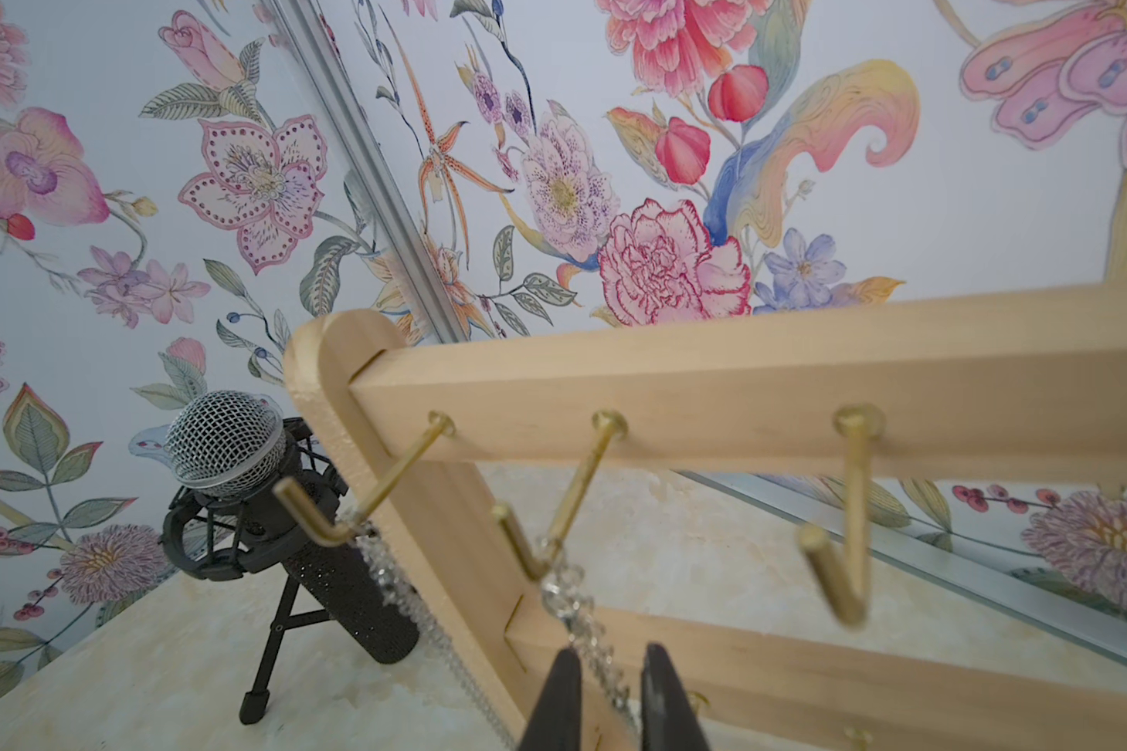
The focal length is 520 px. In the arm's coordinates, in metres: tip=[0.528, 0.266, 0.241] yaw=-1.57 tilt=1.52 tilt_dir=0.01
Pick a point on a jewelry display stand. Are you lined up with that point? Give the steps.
Jewelry display stand: pixel (765, 391)
Where the gripper would land if lowered vertically: (612, 681)
Error right in the picture ≈ 0.036 m
Error up in the picture ≈ 0.009 m
Picture right, in the arm's axes = (cos(yaw), sin(yaw)) = (cos(-1.57), sin(-1.57)) = (0.001, -1.000)
Picture up, in the arm's axes = (-sin(yaw), cos(yaw)) = (1.000, 0.001)
Move = error right * picture right + error up * picture up = 0.036 * (0.001, -1.000) + 0.009 * (1.000, 0.001) = (0.009, -0.036) m
New position = tip + move = (0.528, 0.266) + (0.009, -0.036) = (0.537, 0.230) m
Distance to move = sqrt(0.009^2 + (-0.036)^2) = 0.037 m
Lined up (within 0.02 m)? 0.037 >= 0.02, so no
